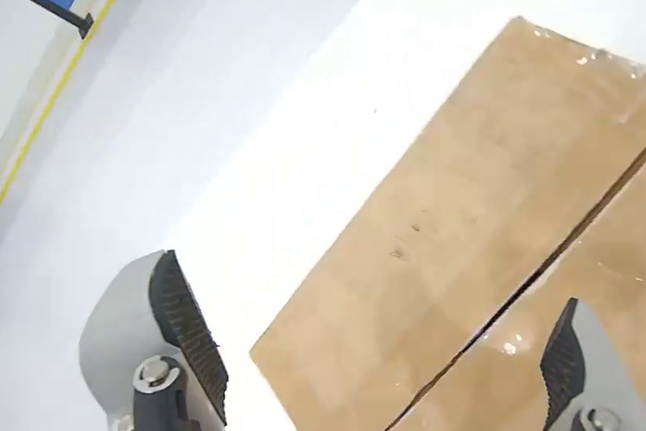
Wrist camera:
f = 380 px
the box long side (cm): 30.9
